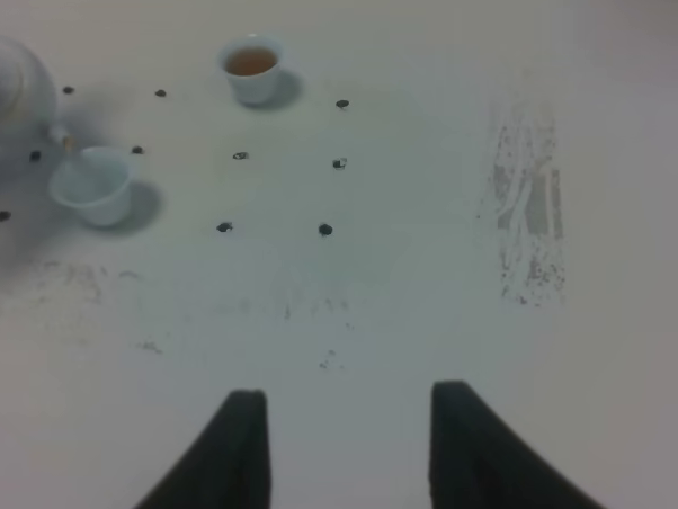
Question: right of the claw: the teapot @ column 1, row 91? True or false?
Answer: False.

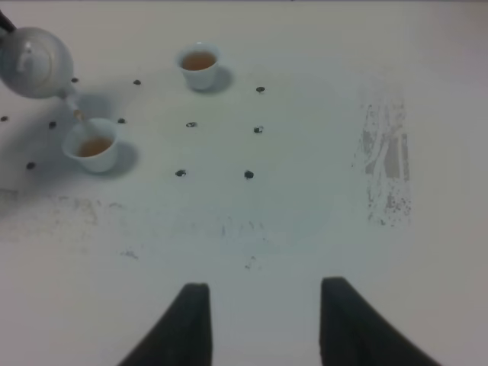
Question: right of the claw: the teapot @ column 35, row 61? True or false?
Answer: False.

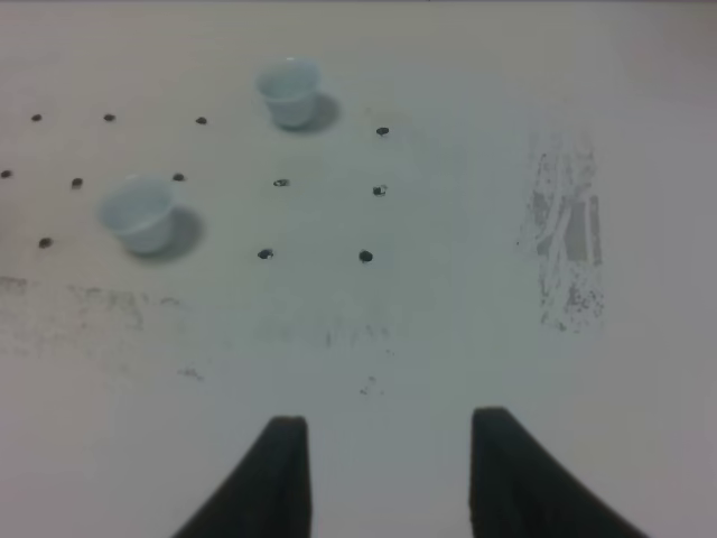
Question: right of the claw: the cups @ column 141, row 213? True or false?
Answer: False.

